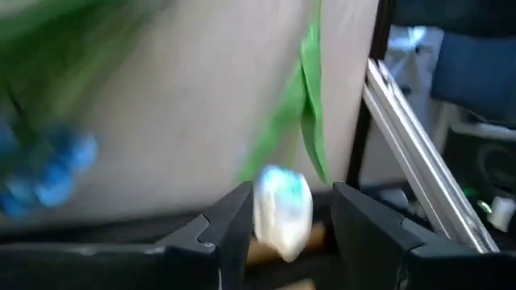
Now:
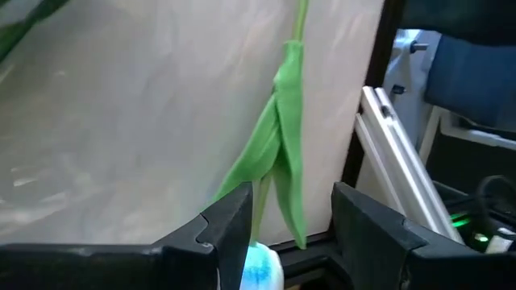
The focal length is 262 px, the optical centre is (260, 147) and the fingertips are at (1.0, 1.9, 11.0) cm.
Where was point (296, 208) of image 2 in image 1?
[320, 150]
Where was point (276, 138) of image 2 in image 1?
[303, 93]
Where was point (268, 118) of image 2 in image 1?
[297, 79]
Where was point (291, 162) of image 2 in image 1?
[315, 110]
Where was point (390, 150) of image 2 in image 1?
[395, 115]
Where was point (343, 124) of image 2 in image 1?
[353, 90]
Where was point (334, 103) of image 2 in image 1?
[344, 74]
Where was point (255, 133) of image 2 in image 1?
[285, 93]
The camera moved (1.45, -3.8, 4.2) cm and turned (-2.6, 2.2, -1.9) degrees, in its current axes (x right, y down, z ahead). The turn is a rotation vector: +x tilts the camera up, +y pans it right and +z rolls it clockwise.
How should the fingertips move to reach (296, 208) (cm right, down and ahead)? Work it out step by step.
Match in image 1: (320, 150)
Lens distortion: small
Corrected for the turn = (320, 150) rotated by (2.6, -2.2, 1.9) degrees = (310, 140)
Disparity in y = 140 - 208 = -68 px
Pixels from centre = 140 - 147 = -7 px
Depth = (focal length × move down - pixels from centre × move ahead) / disparity = (262 × (-3.8) - (-7) × 4.2) / (-68) = (-995.6 - (-29.4)) / (-68) = -966.2 / (-68) = 14.2 cm
Right of the camera = (x - centre x) × depth / focal length = (296 - 260) × 14.2 / 262 = 2.0 cm
Down from the camera = (y - centre y) × depth / focal length = (208 - 147) × 14.2 / 262 = 3.3 cm
Offset = (right, down, depth) - fingertips = (2.0, 3.3, 14.2) - (1.0, 1.9, 11.0) = (1.0, 1.4, 3.2) cm
If I closed now, would that point be between the fingertips? no
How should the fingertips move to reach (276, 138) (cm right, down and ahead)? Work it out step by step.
Match in image 1: (303, 93)
Lens distortion: small
Corrected for the turn = (303, 93) rotated by (2.6, -2.2, 1.9) degrees = (295, 82)
Disparity in y = 82 - 138 = -56 px
Pixels from centre = 82 - 147 = -65 px
Depth = (focal length × move down - pixels from centre × move ahead) / disparity = (262 × (-3.8) - (-65) × 4.2) / (-56) = (-995.6 - (-273)) / (-56) = -722.6 / (-56) = 12.9 cm
Right of the camera = (x - centre x) × depth / focal length = (276 - 260) × 12.9 / 262 = 0.8 cm
Down from the camera = (y - centre y) × depth / focal length = (138 - 147) × 12.9 / 262 = -0.4 cm
Offset = (right, down, depth) - fingertips = (0.8, -0.4, 12.9) - (1.0, 1.9, 11.0) = (-0.2, -2.3, 1.9) cm
If I closed now, would that point be between the fingertips? no
